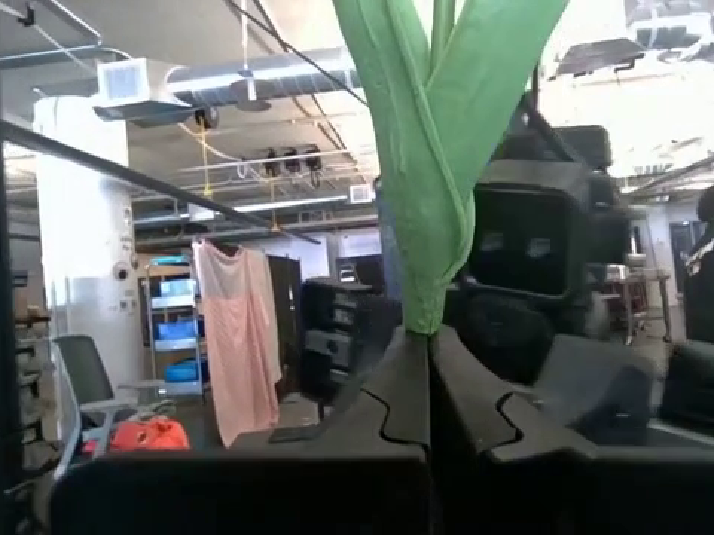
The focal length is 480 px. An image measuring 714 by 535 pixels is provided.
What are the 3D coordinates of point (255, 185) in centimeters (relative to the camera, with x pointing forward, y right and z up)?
(505.7, -105.9, 86.2)

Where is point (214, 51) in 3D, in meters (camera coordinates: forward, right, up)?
(3.409, -0.999, 1.526)

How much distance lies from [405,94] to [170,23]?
3671 mm

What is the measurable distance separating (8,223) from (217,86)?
318.6 cm

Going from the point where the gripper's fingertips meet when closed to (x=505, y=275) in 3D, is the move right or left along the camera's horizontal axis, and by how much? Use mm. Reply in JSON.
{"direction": "right", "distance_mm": 45}

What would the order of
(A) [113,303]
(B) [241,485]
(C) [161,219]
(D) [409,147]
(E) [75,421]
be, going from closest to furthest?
1. (B) [241,485]
2. (D) [409,147]
3. (E) [75,421]
4. (A) [113,303]
5. (C) [161,219]

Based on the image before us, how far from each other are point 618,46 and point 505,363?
374.2 centimetres

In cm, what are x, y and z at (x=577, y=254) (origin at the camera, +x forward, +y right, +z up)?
(17.7, 8.4, 0.5)

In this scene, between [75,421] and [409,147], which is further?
[75,421]

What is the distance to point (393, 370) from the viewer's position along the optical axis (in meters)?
0.081

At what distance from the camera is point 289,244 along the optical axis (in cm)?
506.9

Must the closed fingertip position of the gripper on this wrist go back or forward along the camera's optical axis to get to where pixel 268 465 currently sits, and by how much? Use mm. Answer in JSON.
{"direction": "back", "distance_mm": 74}

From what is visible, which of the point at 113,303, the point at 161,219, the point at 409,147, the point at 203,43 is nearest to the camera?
the point at 409,147

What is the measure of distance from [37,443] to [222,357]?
147.5 centimetres

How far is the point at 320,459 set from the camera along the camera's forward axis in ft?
0.112

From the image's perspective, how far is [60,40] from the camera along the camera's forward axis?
328.3 cm

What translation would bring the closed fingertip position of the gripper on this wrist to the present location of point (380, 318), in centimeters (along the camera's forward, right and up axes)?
(9.1, -0.6, -0.2)

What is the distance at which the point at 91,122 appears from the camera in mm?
3656

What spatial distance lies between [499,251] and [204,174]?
5.150 metres

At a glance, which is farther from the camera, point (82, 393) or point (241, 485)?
point (82, 393)

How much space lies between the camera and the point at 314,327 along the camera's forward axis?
0.729ft

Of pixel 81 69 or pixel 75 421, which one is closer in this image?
pixel 75 421

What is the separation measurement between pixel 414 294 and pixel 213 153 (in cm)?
520.9

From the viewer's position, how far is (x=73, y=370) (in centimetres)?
243.7

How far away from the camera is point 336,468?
3.6 centimetres

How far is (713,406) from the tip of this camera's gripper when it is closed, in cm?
10.5

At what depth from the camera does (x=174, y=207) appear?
16.072 ft
